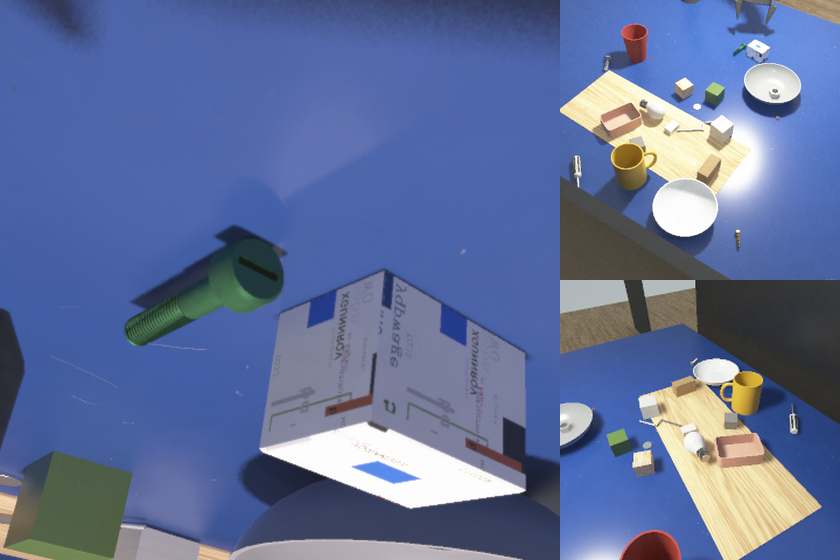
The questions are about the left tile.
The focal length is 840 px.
State the distance between the gripper fingertips and the coin. Answer in centimetres.
Answer:
41.8 cm
How far is the bowl from the end effector fingertips (centimetres)?
Answer:
21.3 cm
Left or right of the gripper: the box at <397, 397>?
Answer:
right
How far ahead of the fingertips is the block at <69, 508>, measured along the gripper's pointing direction (centimetres)?
Answer:
14.7 cm
Are my finger tips less than 20 cm off from the bolt?
Answer:
yes
Is the block at <69, 508> located at the right of the gripper, in this picture?
Answer:
no
